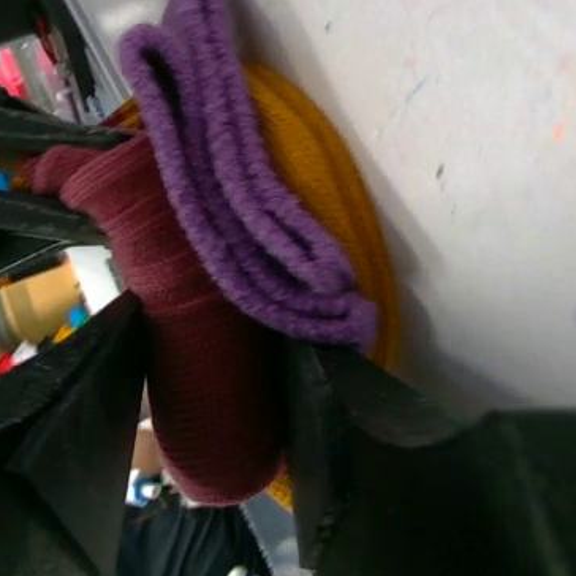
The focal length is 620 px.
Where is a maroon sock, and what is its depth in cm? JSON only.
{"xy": [214, 388], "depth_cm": 12.0}
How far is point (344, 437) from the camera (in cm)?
6.2
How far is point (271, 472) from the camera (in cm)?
12.5
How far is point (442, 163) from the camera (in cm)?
8.3
